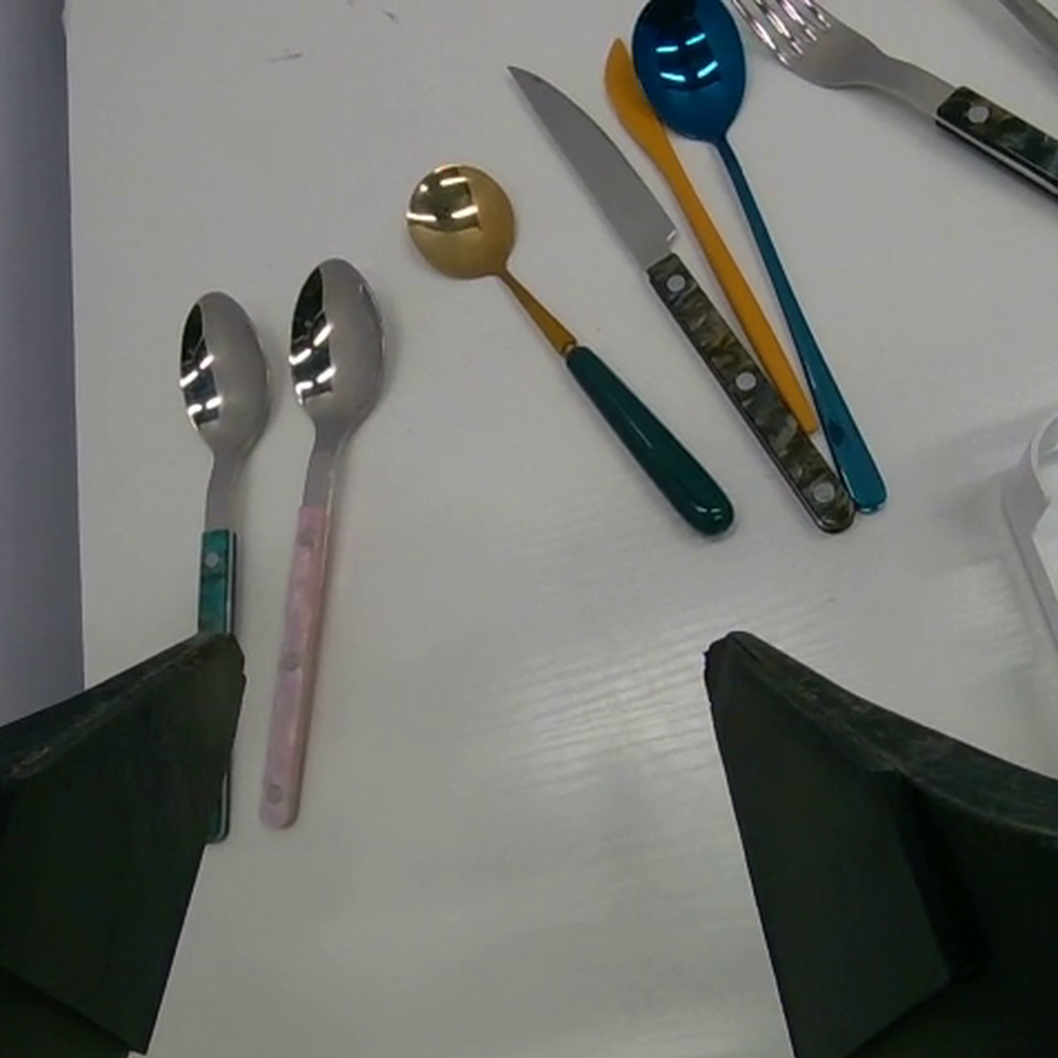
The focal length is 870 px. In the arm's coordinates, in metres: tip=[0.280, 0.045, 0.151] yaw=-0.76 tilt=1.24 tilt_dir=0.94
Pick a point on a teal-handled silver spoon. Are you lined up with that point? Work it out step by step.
Teal-handled silver spoon: pixel (221, 356)
Going straight down, the gripper lands at: (635, 731)
Gap right in the image ≈ -0.149 m
Gap up in the image ≈ 0.147 m
Image right, in the arm's axes = (cos(yaw), sin(yaw)) = (cos(-0.76), sin(-0.76)) = (0.725, -0.689)
Image up, in the arm's axes = (-sin(yaw), cos(yaw)) = (0.689, 0.725)
Move = gap right × image right + gap up × image up = -0.149 × (0.725, -0.689) + 0.147 × (0.689, 0.725) = (-0.007, 0.209) m
Goal = tip + move = (0.280, 0.045) + (-0.007, 0.209) = (0.273, 0.254) m
Distance to move = √((-0.007)² + 0.209²) = 0.209 m
Lined up (within 0.02 m)? 0.209 ≥ 0.02, so no
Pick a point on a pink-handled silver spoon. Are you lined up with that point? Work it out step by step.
Pink-handled silver spoon: pixel (334, 356)
Going straight down, the gripper lands at: (635, 731)
Gap right in the image ≈ -0.100 m
Gap up in the image ≈ 0.139 m
Image right, in the arm's axes = (cos(yaw), sin(yaw)) = (cos(-0.76), sin(-0.76)) = (0.725, -0.689)
Image up, in the arm's axes = (-sin(yaw), cos(yaw)) = (0.689, 0.725)
Move = gap right × image right + gap up × image up = -0.100 × (0.725, -0.689) + 0.139 × (0.689, 0.725) = (0.023, 0.170) m
Goal = tip + move = (0.280, 0.045) + (0.023, 0.170) = (0.303, 0.215) m
Distance to move = √(0.023² + 0.170²) = 0.172 m
Lined up (within 0.02 m)? 0.172 ≥ 0.02, so no
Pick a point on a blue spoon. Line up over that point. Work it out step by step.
Blue spoon: pixel (690, 65)
Going straight down, the gripper lands at: (635, 731)
Gap right in the image ≈ 0.038 m
Gap up in the image ≈ 0.234 m
Image right, in the arm's axes = (cos(yaw), sin(yaw)) = (cos(-0.76), sin(-0.76)) = (0.725, -0.689)
Image up, in the arm's axes = (-sin(yaw), cos(yaw)) = (0.689, 0.725)
Move = gap right × image right + gap up × image up = 0.038 × (0.725, -0.689) + 0.234 × (0.689, 0.725) = (0.189, 0.143) m
Goal = tip + move = (0.280, 0.045) + (0.189, 0.143) = (0.469, 0.188) m
Distance to move = √(0.189² + 0.143²) = 0.237 m
Lined up to begin with (within 0.02 m)? 0.237 ≥ 0.02, so no
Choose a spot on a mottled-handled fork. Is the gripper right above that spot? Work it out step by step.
Mottled-handled fork: pixel (814, 45)
Going straight down, the gripper lands at: (635, 731)
Gap right in the image ≈ 0.083 m
Gap up in the image ≈ 0.245 m
Image right, in the arm's axes = (cos(yaw), sin(yaw)) = (cos(-0.76), sin(-0.76)) = (0.725, -0.689)
Image up, in the arm's axes = (-sin(yaw), cos(yaw)) = (0.689, 0.725)
Move = gap right × image right + gap up × image up = 0.083 × (0.725, -0.689) + 0.245 × (0.689, 0.725) = (0.229, 0.120) m
Goal = tip + move = (0.280, 0.045) + (0.229, 0.120) = (0.509, 0.165) m
Distance to move = √(0.229² + 0.120²) = 0.259 m
Lined up (within 0.02 m)? 0.259 ≥ 0.02, so no
